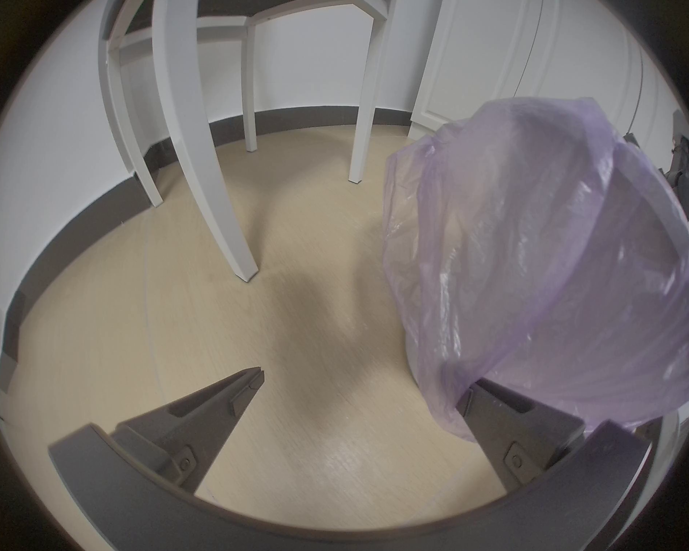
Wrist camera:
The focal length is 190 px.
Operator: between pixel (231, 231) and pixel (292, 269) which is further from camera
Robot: Pixel (292, 269)
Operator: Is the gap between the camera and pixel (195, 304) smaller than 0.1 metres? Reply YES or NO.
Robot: NO
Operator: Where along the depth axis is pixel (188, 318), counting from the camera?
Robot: Approximately 0.197 metres
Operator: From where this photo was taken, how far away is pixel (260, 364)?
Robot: Approximately 0.185 metres
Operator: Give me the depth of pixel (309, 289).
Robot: Approximately 0.245 metres
